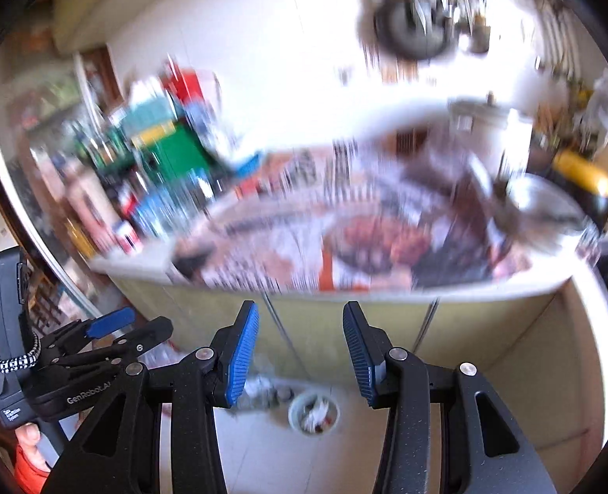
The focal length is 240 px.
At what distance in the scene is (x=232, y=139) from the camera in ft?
2.198

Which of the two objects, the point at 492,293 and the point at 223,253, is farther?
the point at 223,253

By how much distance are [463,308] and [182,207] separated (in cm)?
67.1

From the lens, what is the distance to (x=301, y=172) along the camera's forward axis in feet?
2.198

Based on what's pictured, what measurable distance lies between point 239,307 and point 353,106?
0.654 meters

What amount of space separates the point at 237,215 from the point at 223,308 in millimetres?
228

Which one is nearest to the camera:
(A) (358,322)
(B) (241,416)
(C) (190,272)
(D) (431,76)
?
(A) (358,322)

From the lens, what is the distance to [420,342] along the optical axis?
18.92 inches

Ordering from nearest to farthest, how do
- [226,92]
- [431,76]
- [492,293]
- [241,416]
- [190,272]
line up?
1. [492,293]
2. [190,272]
3. [431,76]
4. [226,92]
5. [241,416]

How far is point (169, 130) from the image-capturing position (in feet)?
1.951

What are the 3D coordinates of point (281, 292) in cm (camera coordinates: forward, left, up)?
(39.4, 3.7, -7.6)

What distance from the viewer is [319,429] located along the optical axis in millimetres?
655

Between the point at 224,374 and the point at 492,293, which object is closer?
the point at 224,374

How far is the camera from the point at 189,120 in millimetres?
559

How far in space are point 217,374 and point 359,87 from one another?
0.764m

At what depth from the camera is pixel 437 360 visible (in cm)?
54.4

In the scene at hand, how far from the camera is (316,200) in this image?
54.3 cm

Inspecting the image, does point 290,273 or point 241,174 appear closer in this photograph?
point 290,273

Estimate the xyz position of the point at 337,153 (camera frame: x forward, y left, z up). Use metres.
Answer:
(0.730, -0.110, 0.300)

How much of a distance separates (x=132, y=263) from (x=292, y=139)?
62.4cm

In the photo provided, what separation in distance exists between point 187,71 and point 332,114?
0.529 m

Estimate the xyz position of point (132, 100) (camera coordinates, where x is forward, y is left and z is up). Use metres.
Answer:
(0.502, 0.534, 0.463)

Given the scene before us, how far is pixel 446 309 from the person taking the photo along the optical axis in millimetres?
381
